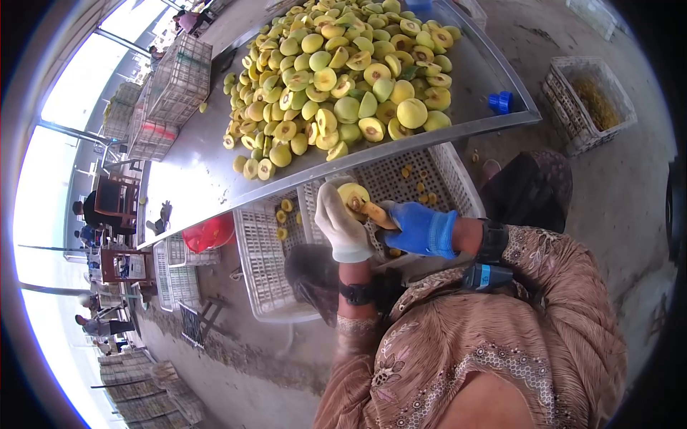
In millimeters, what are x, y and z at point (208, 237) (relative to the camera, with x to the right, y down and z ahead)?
(-654, 121, 868)

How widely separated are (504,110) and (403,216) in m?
0.349

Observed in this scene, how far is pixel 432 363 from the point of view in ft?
0.641

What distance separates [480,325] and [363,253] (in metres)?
0.187

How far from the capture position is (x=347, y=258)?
1.006 feet

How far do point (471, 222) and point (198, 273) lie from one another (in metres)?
1.668

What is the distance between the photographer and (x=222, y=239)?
957 millimetres

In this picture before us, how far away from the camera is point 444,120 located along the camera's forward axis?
400mm

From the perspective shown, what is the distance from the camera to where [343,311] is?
0.330 m

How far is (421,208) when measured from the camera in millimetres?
284

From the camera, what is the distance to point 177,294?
105.7cm

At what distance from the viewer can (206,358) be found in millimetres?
1115

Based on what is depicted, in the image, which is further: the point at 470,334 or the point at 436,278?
the point at 436,278

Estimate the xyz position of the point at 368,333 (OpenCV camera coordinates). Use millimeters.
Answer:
(31, 198, 318)

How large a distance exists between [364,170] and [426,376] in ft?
2.627

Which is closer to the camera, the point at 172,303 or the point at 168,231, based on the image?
the point at 168,231

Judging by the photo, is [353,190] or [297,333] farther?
[297,333]

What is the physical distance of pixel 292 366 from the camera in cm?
89.6

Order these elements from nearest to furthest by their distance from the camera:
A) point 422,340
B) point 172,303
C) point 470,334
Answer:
1. point 470,334
2. point 422,340
3. point 172,303

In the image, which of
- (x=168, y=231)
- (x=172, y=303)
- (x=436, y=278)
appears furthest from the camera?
(x=172, y=303)

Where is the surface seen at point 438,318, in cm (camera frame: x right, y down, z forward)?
(13.1, 15.6, 27.5)

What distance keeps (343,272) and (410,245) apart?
0.357 feet

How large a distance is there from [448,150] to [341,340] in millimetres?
500
